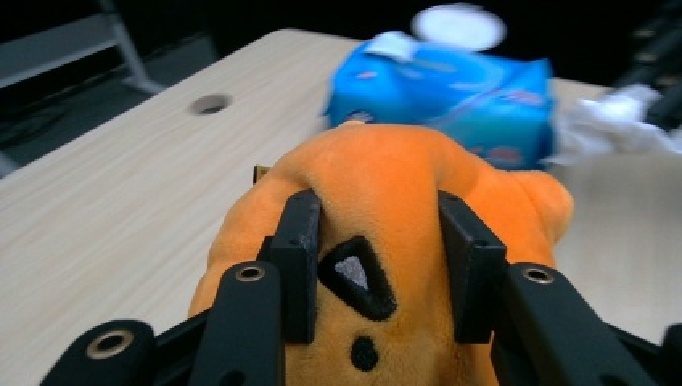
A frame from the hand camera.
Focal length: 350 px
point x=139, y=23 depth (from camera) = 2013 mm
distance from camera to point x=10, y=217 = 308 mm
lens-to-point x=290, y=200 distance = 94 mm
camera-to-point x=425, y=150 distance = 108 mm
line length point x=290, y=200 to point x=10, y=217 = 353 mm
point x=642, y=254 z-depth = 251 mm
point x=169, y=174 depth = 340 mm
